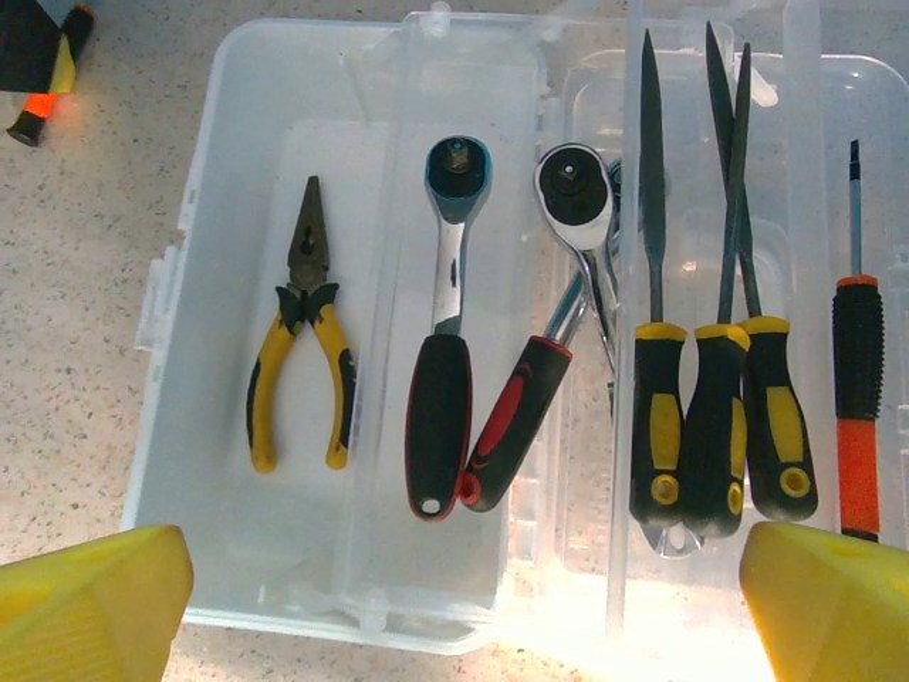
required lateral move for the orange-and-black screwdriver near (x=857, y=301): right
